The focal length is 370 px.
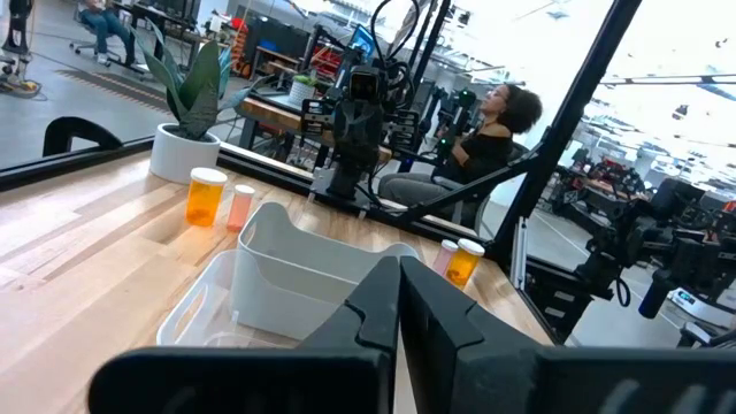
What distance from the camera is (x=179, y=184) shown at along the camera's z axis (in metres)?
0.592

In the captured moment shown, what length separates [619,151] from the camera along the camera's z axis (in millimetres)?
3931

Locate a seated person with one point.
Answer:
[483,145]

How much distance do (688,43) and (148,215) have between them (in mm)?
4764

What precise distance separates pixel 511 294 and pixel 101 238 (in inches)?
24.32

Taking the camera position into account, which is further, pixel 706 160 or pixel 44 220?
pixel 706 160

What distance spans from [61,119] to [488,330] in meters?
0.710

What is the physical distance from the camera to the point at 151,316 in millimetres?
323

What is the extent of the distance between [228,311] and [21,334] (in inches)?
5.91

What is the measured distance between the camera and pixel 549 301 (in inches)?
32.19

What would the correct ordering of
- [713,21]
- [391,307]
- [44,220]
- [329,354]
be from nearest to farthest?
[329,354], [391,307], [44,220], [713,21]

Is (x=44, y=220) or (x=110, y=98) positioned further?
(x=110, y=98)

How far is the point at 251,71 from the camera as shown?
4430mm

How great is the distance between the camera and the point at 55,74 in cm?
398.0

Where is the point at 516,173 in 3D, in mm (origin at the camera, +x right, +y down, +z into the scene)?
(294, -74, 745)

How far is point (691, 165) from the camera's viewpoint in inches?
141.11

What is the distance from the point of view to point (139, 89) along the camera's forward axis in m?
4.419

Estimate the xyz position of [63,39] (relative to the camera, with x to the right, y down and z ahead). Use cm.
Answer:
(-406.7, -226.0, 488.9)
